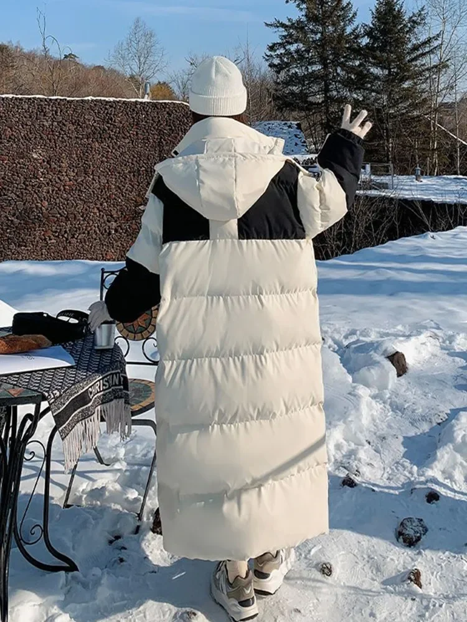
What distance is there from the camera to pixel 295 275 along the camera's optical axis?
1632 mm

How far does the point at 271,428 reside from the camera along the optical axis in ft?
5.38

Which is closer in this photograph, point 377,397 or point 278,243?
point 278,243

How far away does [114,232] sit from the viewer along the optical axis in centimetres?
1276

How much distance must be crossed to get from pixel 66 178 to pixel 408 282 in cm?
830

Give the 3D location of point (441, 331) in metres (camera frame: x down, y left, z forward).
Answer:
(0.13, -1.33, 4.06)

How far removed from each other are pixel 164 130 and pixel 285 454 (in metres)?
11.6

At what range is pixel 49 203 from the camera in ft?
39.9

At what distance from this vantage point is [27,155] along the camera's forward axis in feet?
38.3

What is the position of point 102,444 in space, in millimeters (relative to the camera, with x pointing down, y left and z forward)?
(579, 568, 2764)

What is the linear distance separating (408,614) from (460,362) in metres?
2.02

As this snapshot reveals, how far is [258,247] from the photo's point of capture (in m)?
1.57

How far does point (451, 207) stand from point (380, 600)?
11408mm

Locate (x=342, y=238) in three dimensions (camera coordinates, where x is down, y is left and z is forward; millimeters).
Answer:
(-1326, -1998, 11656)

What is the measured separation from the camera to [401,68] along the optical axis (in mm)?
23188

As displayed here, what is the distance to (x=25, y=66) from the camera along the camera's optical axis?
22.9 m

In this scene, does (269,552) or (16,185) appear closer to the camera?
(269,552)

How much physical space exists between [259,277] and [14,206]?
11366 mm

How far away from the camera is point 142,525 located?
2.17 metres

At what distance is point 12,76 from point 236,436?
75.8 feet

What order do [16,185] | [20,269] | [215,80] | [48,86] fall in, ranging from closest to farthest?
[215,80] → [20,269] → [16,185] → [48,86]

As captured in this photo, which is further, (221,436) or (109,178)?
(109,178)

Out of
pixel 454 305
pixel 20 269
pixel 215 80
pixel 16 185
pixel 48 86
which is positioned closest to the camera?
pixel 215 80
